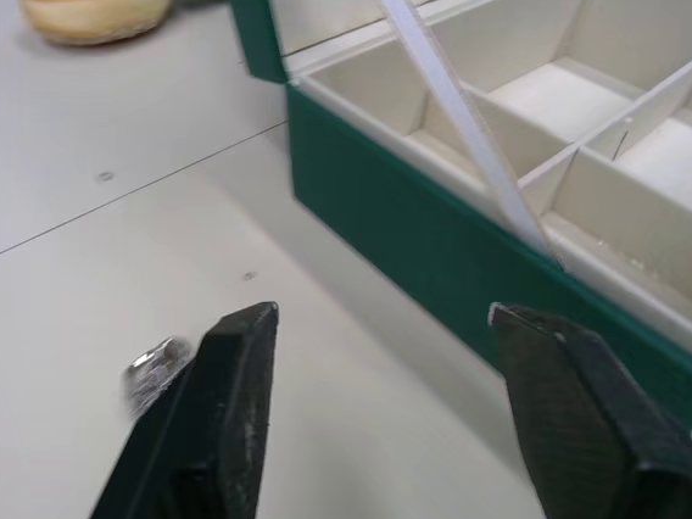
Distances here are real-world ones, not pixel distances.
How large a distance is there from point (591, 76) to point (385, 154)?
0.687 feet

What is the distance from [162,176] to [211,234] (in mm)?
49

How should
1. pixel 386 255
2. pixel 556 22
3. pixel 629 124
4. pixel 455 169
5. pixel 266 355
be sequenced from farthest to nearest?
pixel 556 22 > pixel 629 124 > pixel 386 255 > pixel 455 169 > pixel 266 355

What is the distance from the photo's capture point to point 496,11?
0.790ft

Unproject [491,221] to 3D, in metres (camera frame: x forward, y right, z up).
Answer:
(0.140, 0.042, 0.011)

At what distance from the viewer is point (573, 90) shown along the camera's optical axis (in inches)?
11.34

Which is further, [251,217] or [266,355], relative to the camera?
[251,217]

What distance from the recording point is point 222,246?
0.678 ft

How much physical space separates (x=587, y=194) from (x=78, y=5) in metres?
0.307

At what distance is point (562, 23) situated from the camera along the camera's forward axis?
288 mm

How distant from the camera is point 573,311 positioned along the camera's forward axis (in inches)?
5.06

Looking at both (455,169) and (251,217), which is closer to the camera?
(455,169)

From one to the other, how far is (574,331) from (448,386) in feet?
0.315

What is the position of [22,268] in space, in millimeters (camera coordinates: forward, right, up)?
(195, -132, -4)

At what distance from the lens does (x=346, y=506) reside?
0.446ft

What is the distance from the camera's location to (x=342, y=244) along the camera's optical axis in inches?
8.25

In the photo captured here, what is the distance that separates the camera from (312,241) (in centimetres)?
21.0

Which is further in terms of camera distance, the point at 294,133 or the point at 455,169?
the point at 294,133

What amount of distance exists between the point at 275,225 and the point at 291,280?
0.105ft

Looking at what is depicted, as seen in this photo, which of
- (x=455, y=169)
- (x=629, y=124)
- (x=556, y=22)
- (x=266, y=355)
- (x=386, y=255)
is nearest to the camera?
(x=266, y=355)

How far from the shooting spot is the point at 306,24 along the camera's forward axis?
199 millimetres

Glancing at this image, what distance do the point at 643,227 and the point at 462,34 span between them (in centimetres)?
12.1

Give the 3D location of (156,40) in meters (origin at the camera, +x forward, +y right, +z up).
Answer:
(0.329, -0.129, 0.148)
